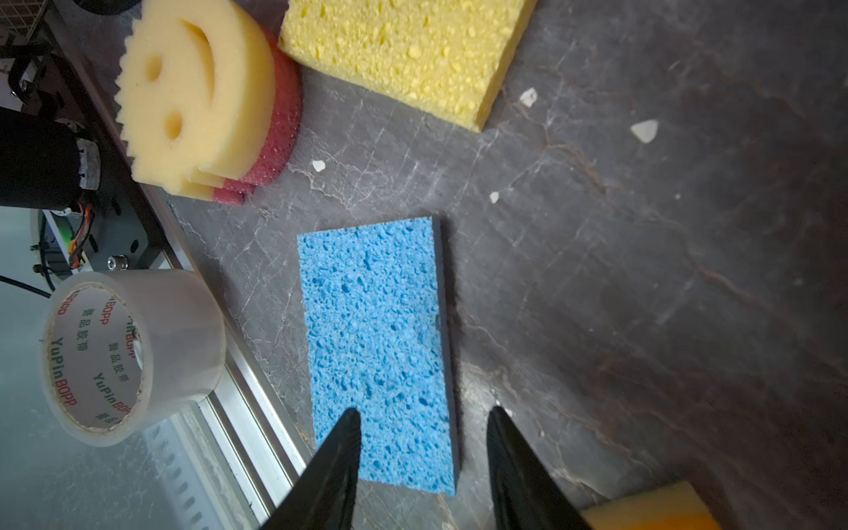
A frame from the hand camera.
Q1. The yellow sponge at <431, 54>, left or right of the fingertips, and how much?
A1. Right by 0.5 cm

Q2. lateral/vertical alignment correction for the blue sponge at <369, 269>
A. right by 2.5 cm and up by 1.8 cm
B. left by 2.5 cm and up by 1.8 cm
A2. B.

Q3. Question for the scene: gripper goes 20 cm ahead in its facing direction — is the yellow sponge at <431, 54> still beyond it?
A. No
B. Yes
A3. A.

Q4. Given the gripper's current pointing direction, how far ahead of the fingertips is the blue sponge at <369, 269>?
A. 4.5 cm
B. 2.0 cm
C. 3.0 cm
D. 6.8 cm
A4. D.

